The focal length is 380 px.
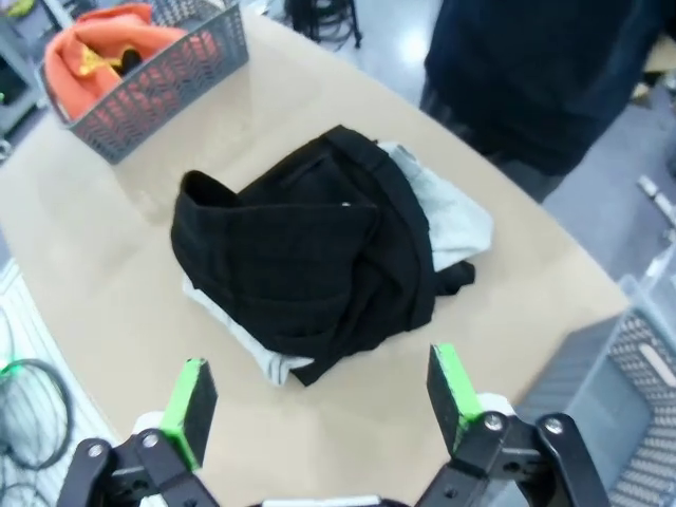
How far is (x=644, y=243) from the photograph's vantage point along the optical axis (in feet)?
4.42

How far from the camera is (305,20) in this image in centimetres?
156.6

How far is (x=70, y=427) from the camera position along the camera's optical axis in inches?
20.83

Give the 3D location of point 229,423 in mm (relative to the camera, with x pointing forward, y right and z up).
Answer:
(404, -124, -185)

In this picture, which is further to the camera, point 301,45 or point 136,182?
point 301,45

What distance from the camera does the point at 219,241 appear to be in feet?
0.94

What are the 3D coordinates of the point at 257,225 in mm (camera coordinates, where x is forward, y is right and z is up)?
(283, -60, 27)

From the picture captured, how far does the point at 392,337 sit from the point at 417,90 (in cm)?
144.1

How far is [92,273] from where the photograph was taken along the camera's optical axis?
1.502ft

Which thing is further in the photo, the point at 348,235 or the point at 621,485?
the point at 621,485

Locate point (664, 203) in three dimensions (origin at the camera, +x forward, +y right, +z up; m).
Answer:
(1.365, 1.592, 0.286)

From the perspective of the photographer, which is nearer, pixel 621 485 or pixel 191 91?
pixel 621 485

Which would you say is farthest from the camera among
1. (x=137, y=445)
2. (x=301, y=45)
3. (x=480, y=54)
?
(x=301, y=45)

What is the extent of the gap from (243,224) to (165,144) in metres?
0.32

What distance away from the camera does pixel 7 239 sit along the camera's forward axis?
479 millimetres

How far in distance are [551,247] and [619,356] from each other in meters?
0.17

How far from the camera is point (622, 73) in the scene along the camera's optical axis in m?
0.36

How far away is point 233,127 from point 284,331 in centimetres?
33.0

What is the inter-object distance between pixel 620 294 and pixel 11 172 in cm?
103.0

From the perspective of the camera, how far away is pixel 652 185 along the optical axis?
1.39m

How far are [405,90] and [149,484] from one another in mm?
1719

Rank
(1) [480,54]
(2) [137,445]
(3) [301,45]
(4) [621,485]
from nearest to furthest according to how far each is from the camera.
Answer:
(2) [137,445] < (4) [621,485] < (1) [480,54] < (3) [301,45]

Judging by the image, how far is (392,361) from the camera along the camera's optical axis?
41.9cm
